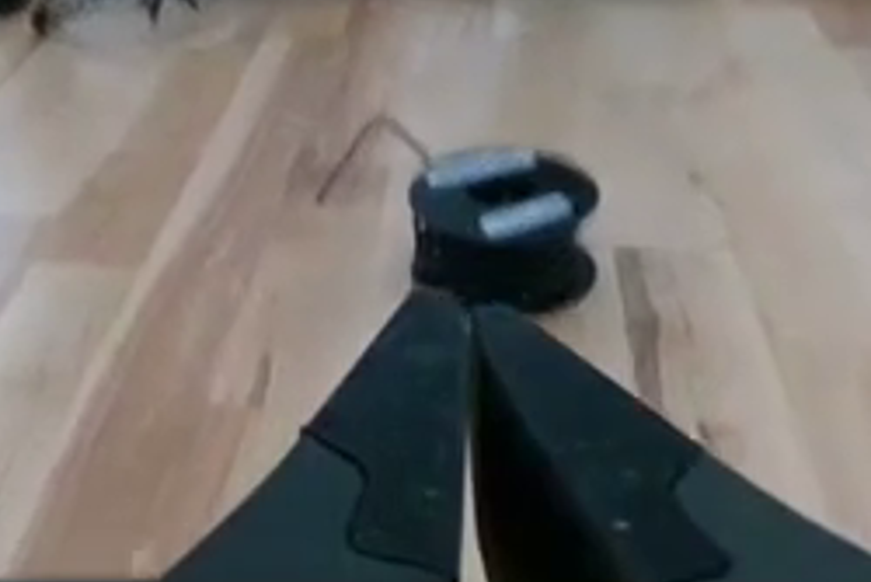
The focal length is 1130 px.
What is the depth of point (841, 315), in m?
0.380
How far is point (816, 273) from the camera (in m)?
0.403
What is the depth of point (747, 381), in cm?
35.1
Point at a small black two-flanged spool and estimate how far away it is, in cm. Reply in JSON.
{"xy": [499, 200], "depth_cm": 40.8}
